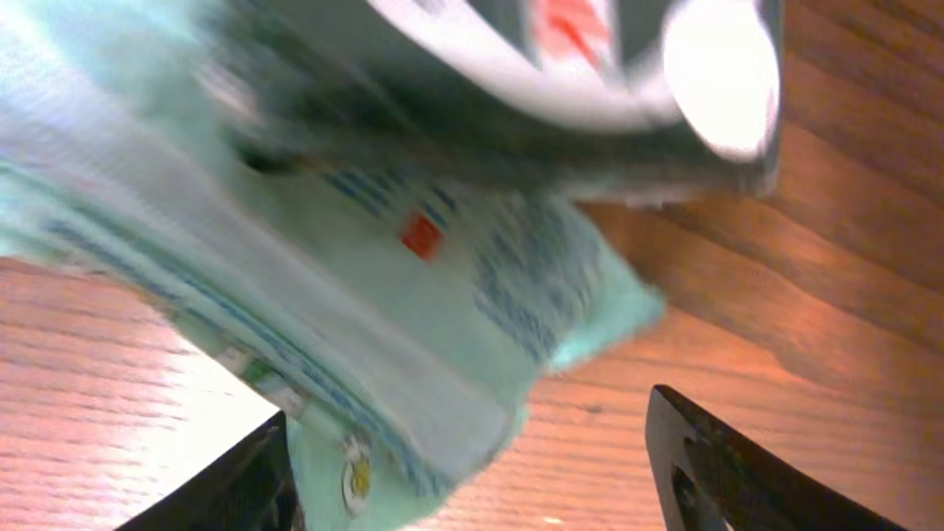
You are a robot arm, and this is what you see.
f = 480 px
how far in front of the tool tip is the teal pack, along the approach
1.1cm.

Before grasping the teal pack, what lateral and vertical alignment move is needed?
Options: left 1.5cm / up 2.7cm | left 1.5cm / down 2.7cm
left 1.5cm / up 2.7cm

